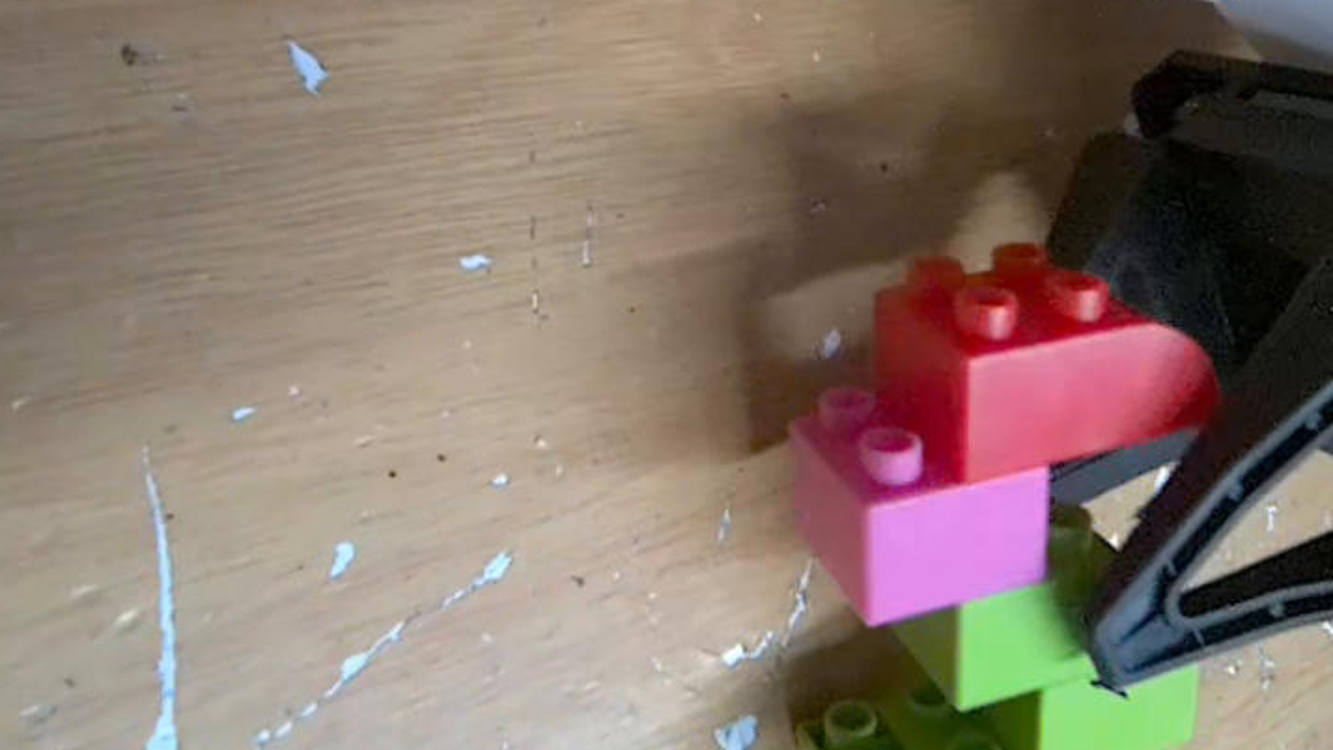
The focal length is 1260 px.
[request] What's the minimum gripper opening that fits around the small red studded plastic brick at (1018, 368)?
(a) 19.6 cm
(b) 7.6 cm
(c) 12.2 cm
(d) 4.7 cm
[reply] (d)
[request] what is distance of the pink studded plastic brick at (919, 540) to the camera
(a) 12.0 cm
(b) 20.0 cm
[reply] (b)
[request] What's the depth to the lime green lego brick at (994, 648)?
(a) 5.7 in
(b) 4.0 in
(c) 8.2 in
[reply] (c)
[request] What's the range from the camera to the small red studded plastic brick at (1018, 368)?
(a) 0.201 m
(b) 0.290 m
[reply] (a)
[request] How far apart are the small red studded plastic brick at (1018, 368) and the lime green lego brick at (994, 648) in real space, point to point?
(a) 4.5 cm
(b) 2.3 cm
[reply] (a)
